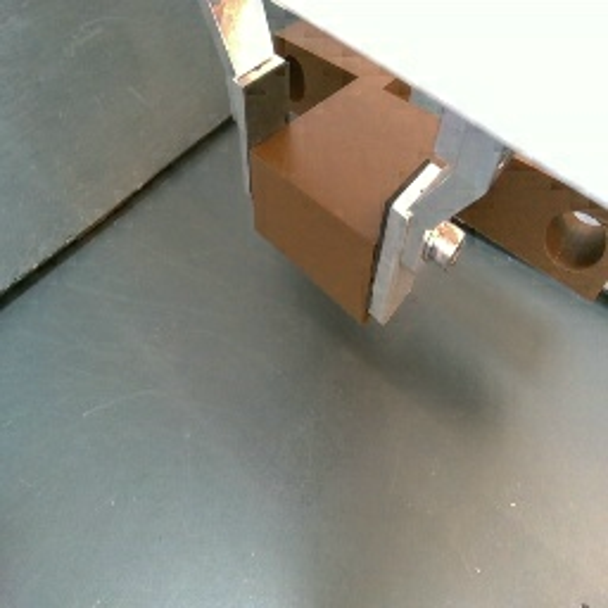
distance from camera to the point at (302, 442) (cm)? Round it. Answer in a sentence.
The point at (302, 442) sits about 17 cm away.
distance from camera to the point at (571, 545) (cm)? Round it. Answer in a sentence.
The point at (571, 545) sits about 15 cm away.
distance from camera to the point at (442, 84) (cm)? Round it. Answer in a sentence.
The point at (442, 84) sits about 7 cm away.
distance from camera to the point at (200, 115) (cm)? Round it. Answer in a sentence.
The point at (200, 115) sits about 29 cm away.
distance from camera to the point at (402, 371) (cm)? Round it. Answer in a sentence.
The point at (402, 371) sits about 19 cm away.
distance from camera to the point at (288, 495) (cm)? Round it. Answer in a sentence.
The point at (288, 495) sits about 16 cm away.
